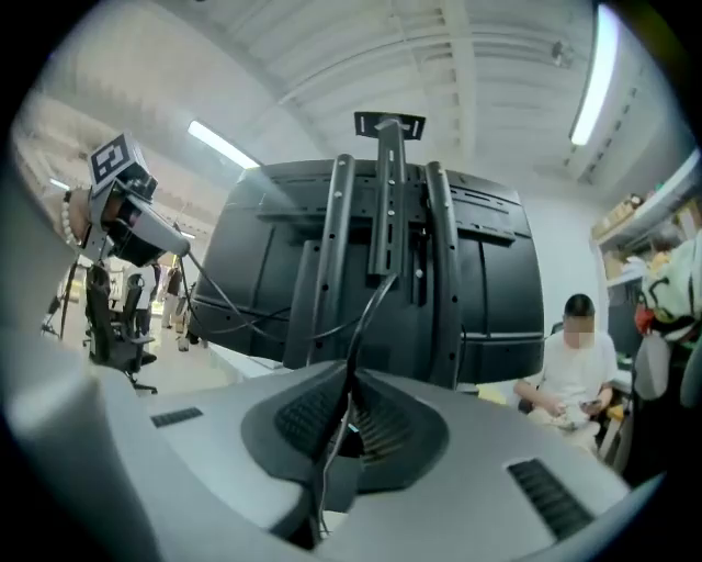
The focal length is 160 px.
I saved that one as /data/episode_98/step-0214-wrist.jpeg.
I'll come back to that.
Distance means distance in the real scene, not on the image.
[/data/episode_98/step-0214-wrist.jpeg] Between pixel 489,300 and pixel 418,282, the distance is 9.0 inches.
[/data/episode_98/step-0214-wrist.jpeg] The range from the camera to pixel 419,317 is 13.4 inches.
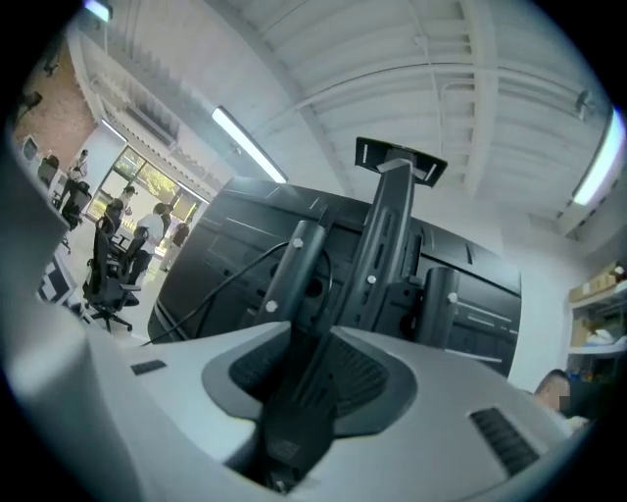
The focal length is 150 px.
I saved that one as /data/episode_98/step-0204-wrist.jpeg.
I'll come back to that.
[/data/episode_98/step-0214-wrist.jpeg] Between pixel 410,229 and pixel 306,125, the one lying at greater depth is pixel 306,125.
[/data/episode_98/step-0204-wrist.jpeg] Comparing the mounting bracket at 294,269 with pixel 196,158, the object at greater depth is pixel 196,158.
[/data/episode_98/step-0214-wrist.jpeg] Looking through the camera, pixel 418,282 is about 14.1 inches away.
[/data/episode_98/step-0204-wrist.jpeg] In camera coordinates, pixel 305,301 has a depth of 9.0 inches.
